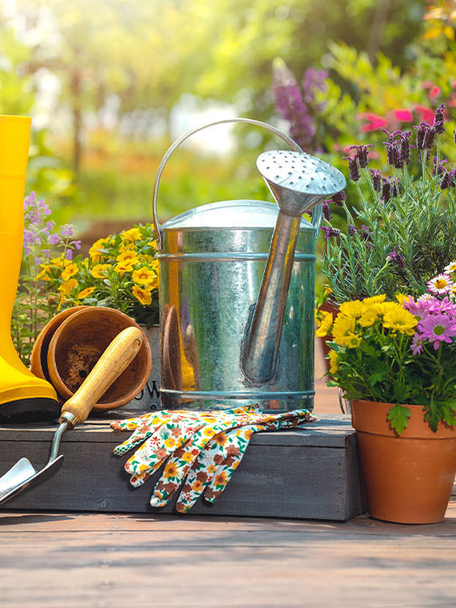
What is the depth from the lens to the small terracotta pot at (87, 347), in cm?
260.9
